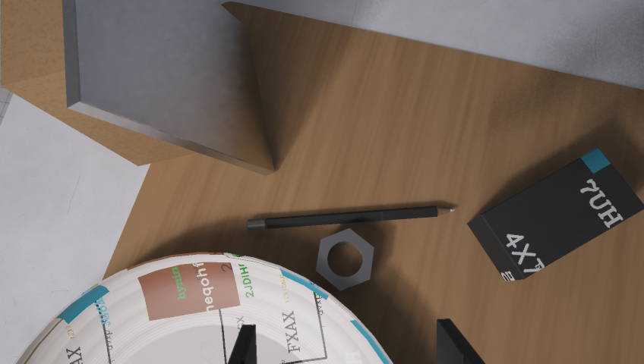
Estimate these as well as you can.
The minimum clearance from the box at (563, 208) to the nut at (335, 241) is 6.1 centimetres.
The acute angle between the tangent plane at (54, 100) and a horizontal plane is 90°.
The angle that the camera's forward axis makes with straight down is 16°.
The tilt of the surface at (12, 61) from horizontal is 0°.
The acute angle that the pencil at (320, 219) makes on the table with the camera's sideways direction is 3°.
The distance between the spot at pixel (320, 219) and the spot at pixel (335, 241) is 2.1 centimetres.
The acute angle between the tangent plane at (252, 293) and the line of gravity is 70°.
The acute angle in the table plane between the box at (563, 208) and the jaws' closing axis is 27°.
